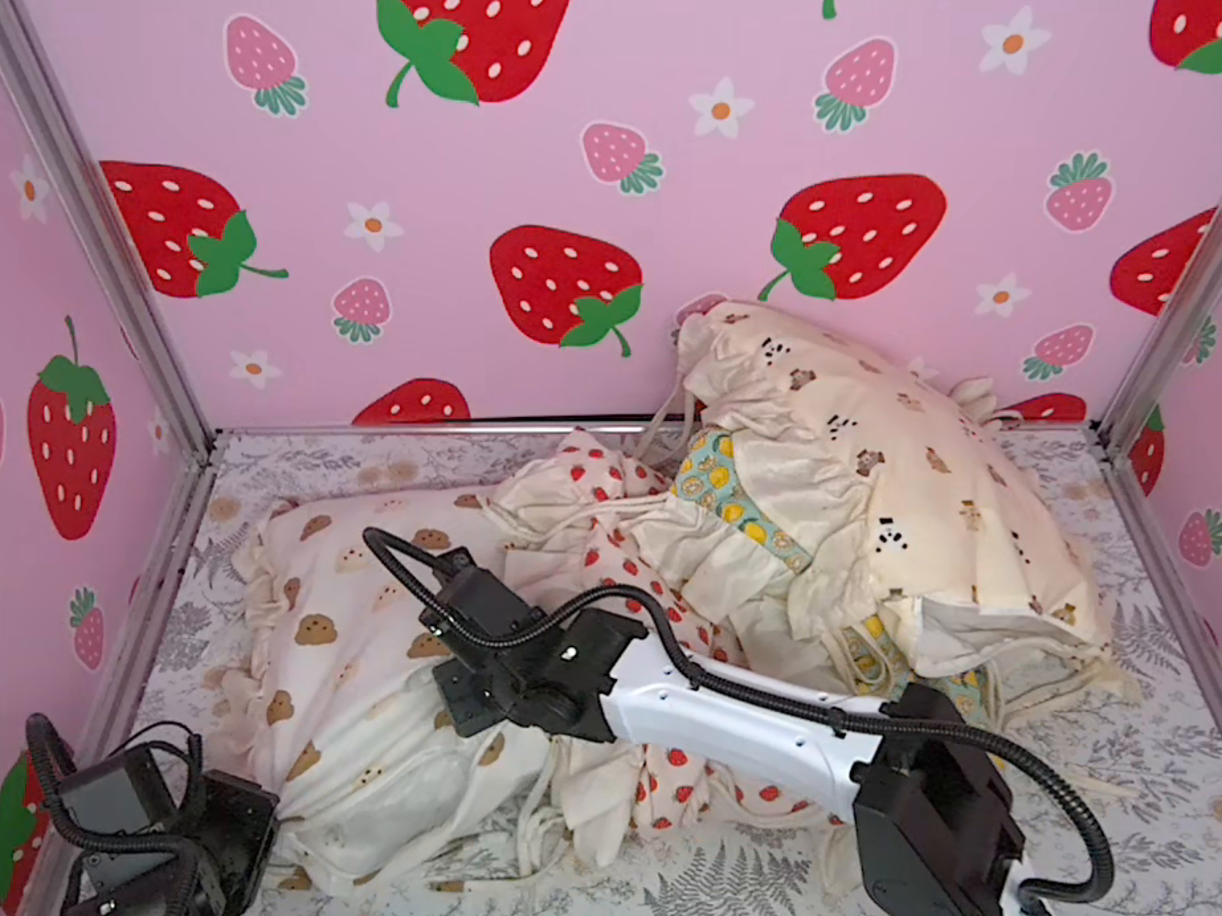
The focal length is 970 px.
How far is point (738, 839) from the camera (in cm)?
90.8
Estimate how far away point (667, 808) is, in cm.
84.1
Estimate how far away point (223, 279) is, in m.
1.102
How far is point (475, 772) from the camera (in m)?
0.844
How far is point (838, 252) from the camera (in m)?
1.099
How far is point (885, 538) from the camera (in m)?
0.843
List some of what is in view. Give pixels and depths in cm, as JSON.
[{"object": "beige animal print pillow", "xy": [919, 510], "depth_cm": 87.2}]
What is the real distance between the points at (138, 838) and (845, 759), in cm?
44.3
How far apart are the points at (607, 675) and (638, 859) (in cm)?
33.3
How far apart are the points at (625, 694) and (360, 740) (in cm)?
33.1
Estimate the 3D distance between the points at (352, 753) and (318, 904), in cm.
15.0
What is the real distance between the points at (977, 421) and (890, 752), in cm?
77.1
